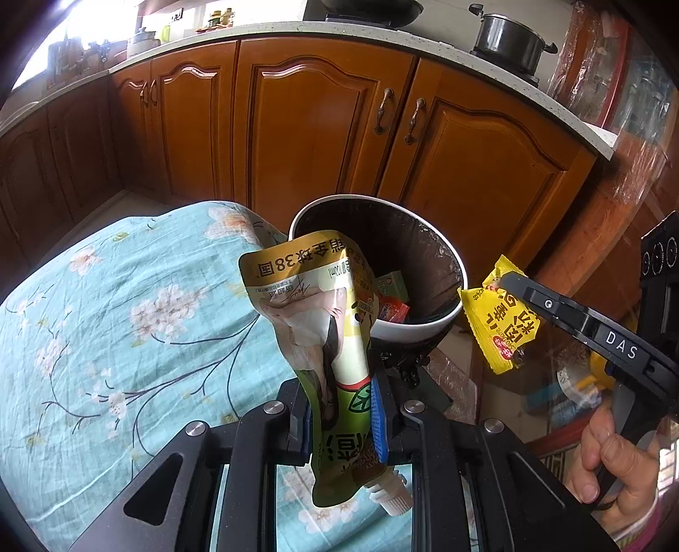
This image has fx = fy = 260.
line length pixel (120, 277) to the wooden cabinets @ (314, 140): 20.4 inches
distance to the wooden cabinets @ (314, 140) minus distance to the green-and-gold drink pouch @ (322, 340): 17.5 inches
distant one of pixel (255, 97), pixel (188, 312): pixel (255, 97)
